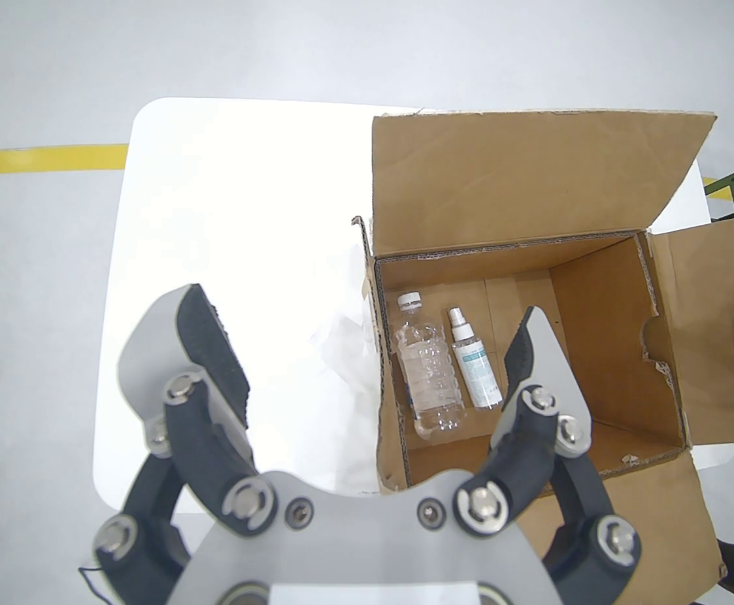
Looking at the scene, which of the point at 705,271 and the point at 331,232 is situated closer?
the point at 705,271

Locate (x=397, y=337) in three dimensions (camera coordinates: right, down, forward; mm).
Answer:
(39, 44, 400)

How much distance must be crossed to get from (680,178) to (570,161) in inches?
5.39

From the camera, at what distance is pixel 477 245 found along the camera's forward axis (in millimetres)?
303

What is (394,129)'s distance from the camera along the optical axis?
20.5 cm

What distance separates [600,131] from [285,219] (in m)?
0.378

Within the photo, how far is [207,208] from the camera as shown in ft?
1.465

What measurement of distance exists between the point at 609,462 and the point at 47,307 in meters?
1.465

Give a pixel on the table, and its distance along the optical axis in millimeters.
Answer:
(223, 206), 449 millimeters

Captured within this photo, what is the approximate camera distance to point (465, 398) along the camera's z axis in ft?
1.410

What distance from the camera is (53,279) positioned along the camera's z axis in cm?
98.6

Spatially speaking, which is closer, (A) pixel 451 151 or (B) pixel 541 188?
(A) pixel 451 151

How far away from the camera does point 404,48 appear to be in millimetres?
1235

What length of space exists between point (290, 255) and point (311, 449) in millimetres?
268

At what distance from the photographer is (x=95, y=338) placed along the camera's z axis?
3.199ft

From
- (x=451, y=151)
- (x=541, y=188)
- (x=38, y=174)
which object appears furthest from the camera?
(x=38, y=174)

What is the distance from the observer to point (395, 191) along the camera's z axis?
0.243 m

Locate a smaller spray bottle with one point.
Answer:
(472, 364)

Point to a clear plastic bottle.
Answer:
[427, 372]

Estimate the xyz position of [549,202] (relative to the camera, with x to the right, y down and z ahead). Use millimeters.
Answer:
(167, -91, 278)
